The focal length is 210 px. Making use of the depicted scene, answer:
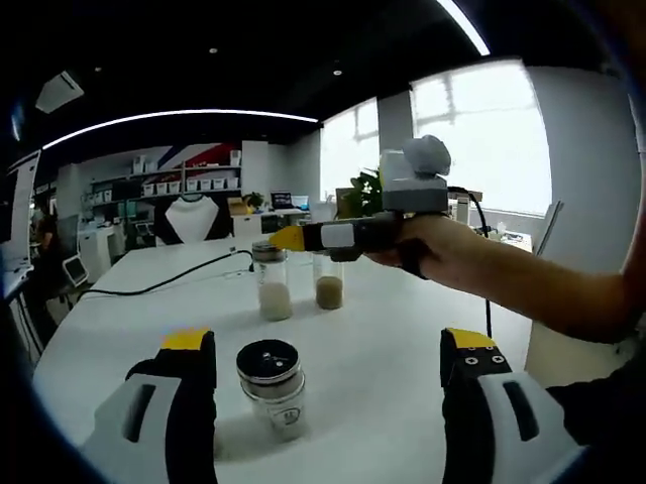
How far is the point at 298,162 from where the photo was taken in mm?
4996

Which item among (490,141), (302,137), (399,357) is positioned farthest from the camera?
(302,137)

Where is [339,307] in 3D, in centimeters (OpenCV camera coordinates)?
(1.8, 11.8, 35.9)

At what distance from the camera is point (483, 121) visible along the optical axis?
157.2cm

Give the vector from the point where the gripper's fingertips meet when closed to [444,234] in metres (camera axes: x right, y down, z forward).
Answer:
(0.101, -0.055, 0.038)

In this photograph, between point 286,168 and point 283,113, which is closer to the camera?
point 283,113

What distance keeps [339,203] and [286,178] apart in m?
4.418

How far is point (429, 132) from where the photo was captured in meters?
2.213

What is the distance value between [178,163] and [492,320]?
5472 millimetres

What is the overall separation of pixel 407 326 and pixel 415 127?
109.51 inches

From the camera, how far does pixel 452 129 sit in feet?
6.348

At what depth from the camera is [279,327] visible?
29.5cm

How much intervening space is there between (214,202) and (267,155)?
4357 millimetres

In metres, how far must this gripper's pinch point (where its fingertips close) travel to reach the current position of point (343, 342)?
0.166

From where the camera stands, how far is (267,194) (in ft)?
16.240

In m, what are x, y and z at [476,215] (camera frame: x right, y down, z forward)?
(1.574, -0.262, 1.862)

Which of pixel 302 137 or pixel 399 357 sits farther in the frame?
pixel 302 137

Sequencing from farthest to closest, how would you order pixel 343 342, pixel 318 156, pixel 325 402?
pixel 318 156, pixel 343 342, pixel 325 402

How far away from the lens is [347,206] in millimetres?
1096

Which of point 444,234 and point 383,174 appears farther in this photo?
point 383,174

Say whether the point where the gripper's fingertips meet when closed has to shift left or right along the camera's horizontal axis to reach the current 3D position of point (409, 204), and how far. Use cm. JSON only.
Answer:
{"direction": "right", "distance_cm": 7.4}

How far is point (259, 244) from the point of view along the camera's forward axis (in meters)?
0.305

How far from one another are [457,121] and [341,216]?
79.27 inches

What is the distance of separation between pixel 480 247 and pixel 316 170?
4.533 m

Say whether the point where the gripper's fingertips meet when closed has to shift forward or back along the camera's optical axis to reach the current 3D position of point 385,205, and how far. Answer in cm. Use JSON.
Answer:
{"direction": "forward", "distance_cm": 7.1}

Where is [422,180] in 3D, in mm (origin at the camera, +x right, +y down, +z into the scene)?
(83, -53, 172)

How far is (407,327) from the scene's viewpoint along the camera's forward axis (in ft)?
0.945
